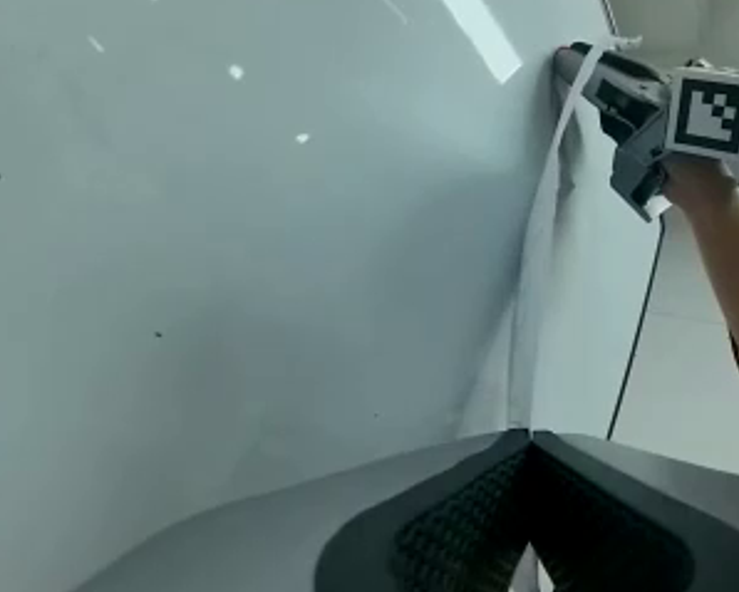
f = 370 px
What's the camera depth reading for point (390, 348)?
23.2 centimeters
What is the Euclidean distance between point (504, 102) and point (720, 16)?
196.7 centimeters
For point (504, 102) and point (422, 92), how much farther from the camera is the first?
4.0 centimeters
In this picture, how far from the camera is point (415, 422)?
25.4 centimeters
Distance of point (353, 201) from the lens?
19.9 centimeters
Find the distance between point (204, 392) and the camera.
17.5 centimeters
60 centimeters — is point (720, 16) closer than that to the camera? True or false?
false
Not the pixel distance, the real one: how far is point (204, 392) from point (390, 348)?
10.4 centimeters
